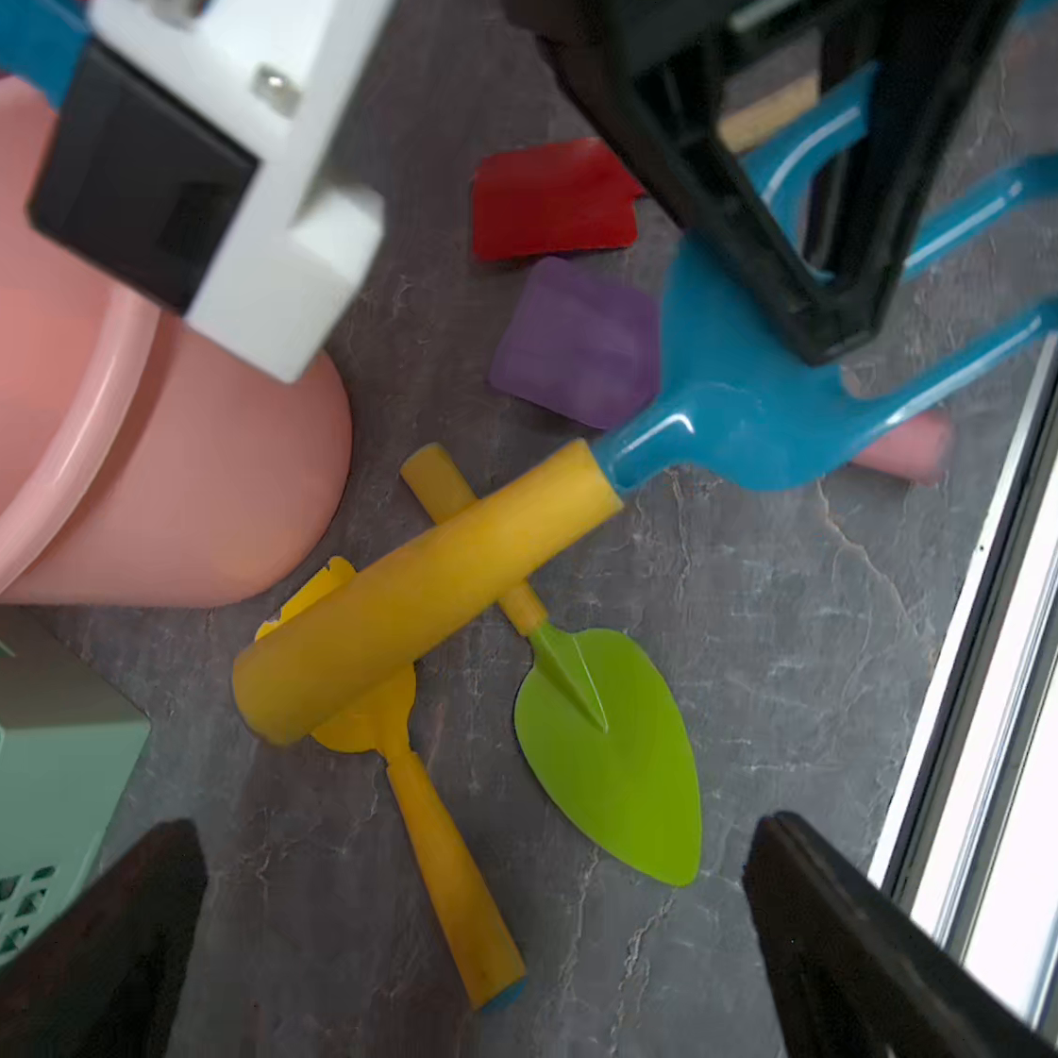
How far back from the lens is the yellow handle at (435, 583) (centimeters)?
14.0cm from the camera.
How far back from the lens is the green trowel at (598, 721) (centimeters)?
29.0cm from the camera.
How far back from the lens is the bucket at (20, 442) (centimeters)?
34.2cm from the camera.
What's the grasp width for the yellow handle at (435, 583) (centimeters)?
roughly 2.1cm
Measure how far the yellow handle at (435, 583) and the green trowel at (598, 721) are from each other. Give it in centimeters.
~18.2cm
